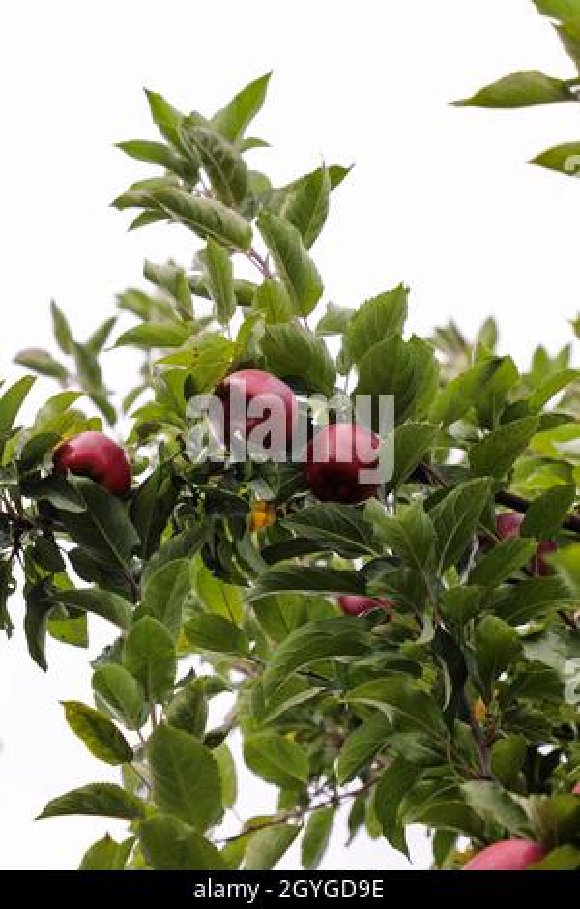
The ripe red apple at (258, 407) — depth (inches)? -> 66.4 inches from the camera.
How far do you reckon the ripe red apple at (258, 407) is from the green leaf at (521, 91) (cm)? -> Estimated: 34.9 centimetres.
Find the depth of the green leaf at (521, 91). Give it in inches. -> 63.0 inches.
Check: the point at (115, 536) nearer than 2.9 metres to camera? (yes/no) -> Yes
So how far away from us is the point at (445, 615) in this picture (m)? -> 1.591 metres, roughly.
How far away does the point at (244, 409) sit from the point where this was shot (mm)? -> 1692 millimetres.
